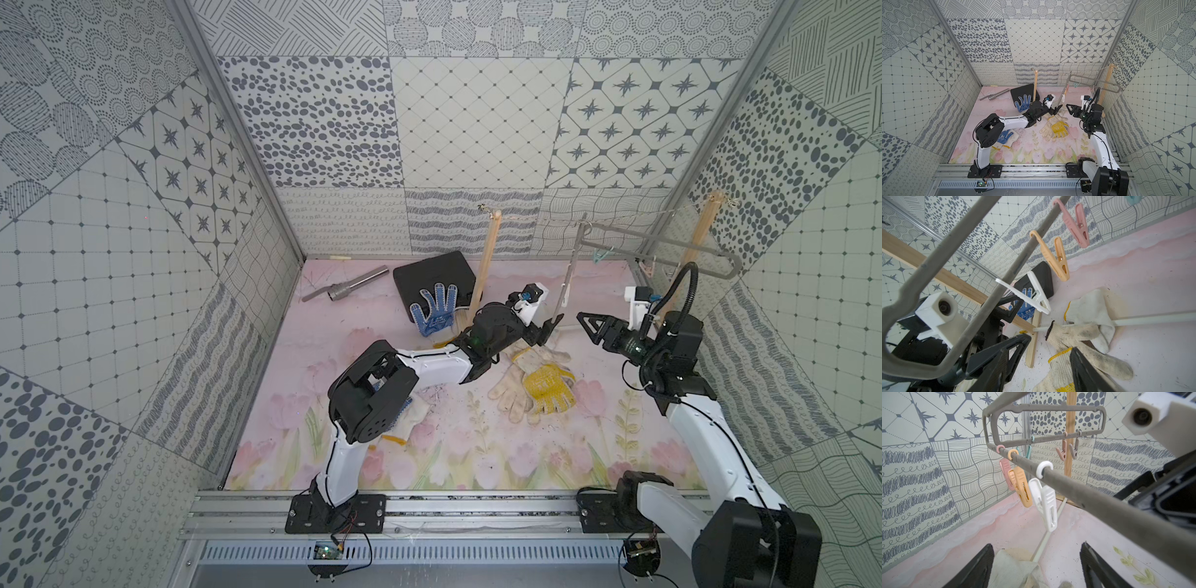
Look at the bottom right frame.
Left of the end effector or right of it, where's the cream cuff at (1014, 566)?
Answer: Left.
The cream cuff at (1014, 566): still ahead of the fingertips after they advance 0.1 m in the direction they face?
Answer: Nope.
